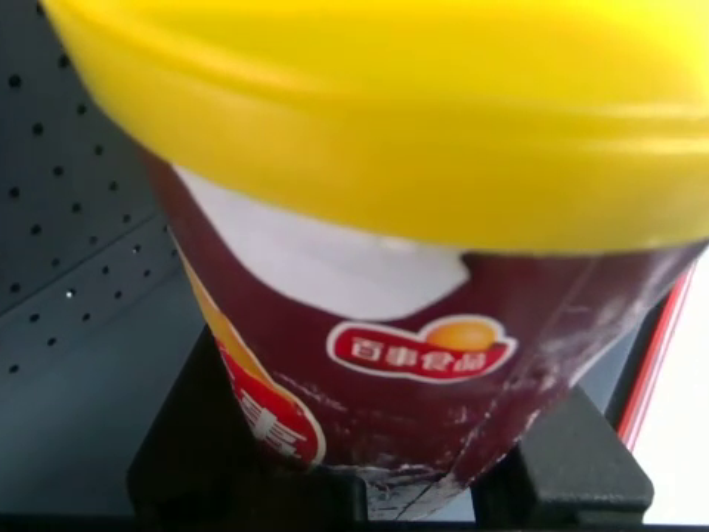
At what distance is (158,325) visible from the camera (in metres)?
0.310

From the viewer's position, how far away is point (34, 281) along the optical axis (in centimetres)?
24.3

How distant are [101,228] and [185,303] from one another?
3.26 inches

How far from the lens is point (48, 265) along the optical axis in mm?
245

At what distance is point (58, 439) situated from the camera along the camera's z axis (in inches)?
10.29

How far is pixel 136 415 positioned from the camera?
0.931 ft

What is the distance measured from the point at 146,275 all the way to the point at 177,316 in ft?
0.115

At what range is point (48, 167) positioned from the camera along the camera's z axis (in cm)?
22.4

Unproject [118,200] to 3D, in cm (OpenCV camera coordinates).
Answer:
(-13.4, -3.7, 26.4)

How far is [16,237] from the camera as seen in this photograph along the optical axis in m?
0.226

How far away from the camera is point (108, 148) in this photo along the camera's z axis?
9.70 inches

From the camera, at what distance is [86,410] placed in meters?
0.273

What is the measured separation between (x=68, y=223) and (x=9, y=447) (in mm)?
130

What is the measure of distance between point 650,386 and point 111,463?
0.330 metres

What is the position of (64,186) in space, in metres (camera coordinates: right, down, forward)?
(-0.148, -0.040, 0.235)

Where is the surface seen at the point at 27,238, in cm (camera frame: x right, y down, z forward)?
(-16.5, -1.4, 23.0)

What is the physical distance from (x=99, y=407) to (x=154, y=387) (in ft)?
0.107
